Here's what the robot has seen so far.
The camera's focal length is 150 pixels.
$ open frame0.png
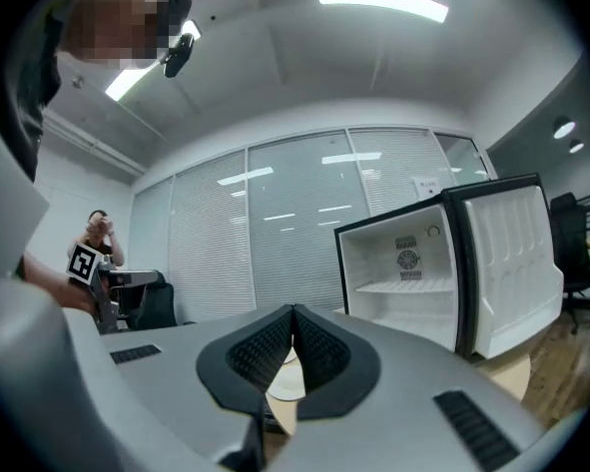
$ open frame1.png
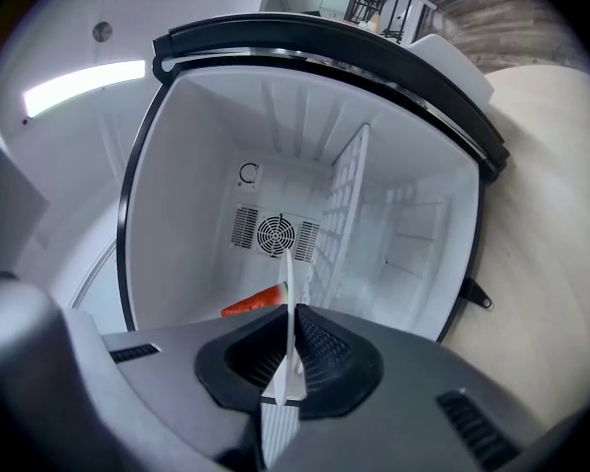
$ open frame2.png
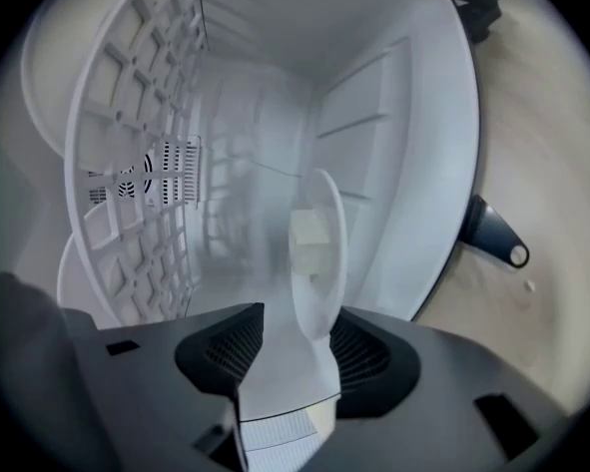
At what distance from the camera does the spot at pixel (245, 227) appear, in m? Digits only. 0.23
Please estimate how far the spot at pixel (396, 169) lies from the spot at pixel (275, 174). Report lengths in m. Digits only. 0.17
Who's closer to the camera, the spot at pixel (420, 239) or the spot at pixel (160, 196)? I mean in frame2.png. spot at pixel (420, 239)
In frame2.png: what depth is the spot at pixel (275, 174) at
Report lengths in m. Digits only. 0.21
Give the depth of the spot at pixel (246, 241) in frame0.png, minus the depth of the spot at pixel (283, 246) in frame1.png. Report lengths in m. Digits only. 1.02
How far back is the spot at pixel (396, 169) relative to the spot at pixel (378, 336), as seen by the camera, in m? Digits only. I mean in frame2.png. 0.03
